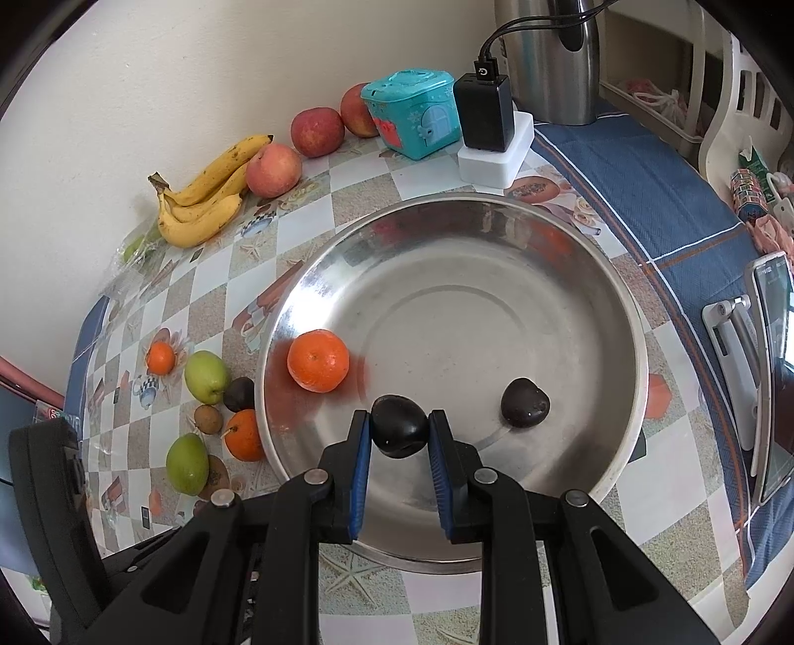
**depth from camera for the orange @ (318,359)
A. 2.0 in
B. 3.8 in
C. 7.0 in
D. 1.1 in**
C

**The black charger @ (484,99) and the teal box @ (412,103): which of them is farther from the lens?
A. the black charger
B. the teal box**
B

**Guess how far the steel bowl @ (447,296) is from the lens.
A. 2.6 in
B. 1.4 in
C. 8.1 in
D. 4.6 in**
C

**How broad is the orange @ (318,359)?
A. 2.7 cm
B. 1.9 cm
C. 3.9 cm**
C

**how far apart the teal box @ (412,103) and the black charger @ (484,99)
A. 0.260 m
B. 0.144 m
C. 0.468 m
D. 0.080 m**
D

